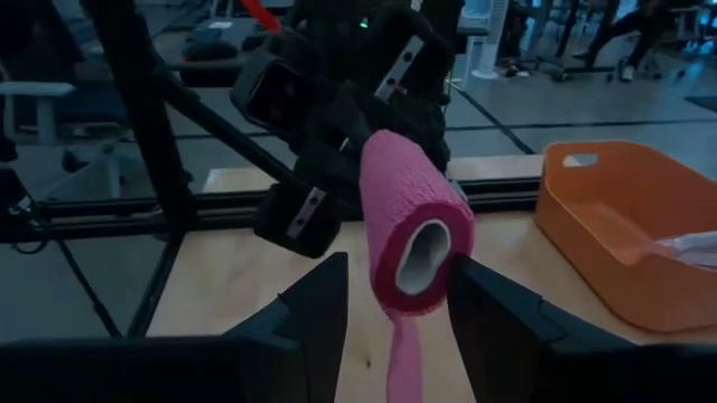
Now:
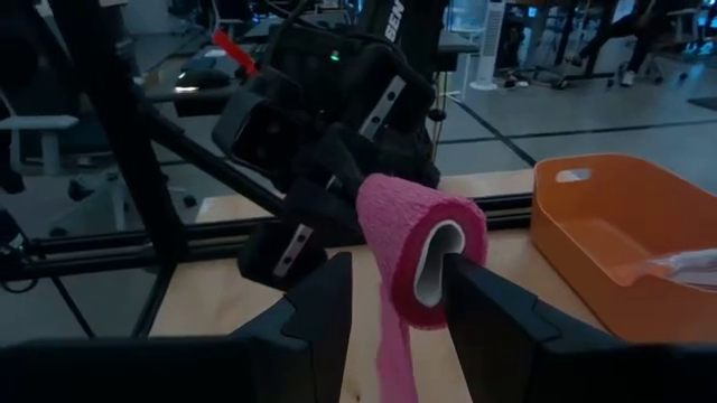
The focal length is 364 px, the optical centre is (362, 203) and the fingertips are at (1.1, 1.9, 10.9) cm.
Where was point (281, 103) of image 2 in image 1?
[296, 63]
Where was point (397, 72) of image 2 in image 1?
[415, 32]
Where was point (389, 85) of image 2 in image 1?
[406, 45]
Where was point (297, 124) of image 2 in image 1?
[311, 85]
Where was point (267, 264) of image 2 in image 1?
[279, 226]
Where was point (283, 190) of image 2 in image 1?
[296, 152]
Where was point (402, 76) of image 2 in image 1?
[421, 36]
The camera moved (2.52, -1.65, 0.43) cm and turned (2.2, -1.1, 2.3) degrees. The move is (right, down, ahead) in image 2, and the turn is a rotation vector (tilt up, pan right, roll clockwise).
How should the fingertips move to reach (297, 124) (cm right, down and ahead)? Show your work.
In image 1: (311, 85)
Lens distortion: small
Without the rotation = (311, 85) rotated by (-2.2, 1.1, -2.3) degrees = (314, 103)
Disparity in y = 103 − 124 = -21 px
Pixels from centre = 103 − 203 = -100 px
Depth = (focal length × move down − pixels from centre × move ahead) ÷ disparity = (364 × (-1.65) − (-100) × 0.43) ÷ (-21) = (-600.6 − (-43)) ÷ (-21) = -557.6 ÷ (-21) = 26.6 cm
Right of the camera = (x − centre x) × depth ÷ focal length = (297 − 362) × 26.6 ÷ 364 = -4.8 cm
Down from the camera = (y − centre y) × depth ÷ focal length = (124 − 203) × 26.6 ÷ 364 = -5.8 cm
Offset = (right, down, depth) − fingertips = (-4.8, -5.8, 26.6) − (1.1, 1.9, 10.9) = (-5.9, -7.7, 15.7) cm
Between the fingers? no
